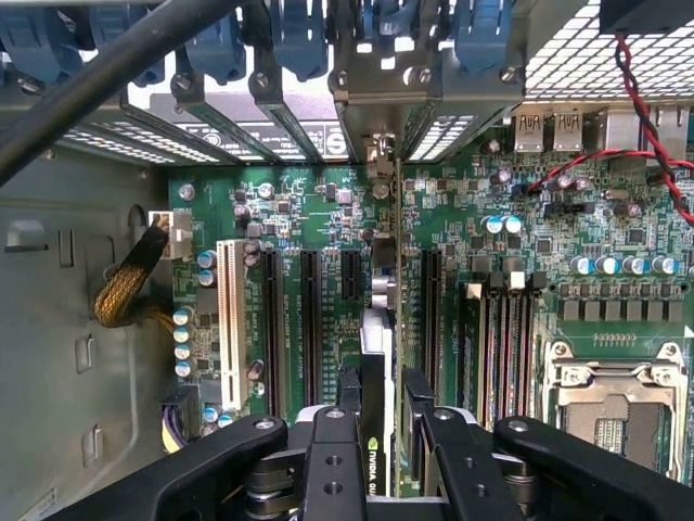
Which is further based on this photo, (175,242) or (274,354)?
(274,354)

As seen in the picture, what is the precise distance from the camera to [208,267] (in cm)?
21.8

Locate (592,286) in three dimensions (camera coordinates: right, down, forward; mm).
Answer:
(125, 10, 215)

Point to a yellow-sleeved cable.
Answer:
[126, 288]

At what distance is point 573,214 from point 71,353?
23.1 centimetres

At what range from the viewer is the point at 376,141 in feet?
0.510

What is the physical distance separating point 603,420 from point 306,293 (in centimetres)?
16.8

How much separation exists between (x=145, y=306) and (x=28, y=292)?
2.51 inches

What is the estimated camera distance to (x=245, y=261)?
0.218 m

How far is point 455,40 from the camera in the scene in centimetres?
9.5

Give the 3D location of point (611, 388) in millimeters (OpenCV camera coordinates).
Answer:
(135, 63, 216)

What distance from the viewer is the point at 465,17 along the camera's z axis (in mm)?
92

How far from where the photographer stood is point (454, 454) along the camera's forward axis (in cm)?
8.7

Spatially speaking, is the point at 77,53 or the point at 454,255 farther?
the point at 454,255

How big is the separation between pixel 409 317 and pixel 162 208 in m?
0.140

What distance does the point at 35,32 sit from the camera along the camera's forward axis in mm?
93

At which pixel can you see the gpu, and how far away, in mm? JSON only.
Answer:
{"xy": [377, 327], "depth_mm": 152}

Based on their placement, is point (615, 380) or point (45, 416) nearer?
point (45, 416)

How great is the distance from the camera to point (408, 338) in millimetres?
220
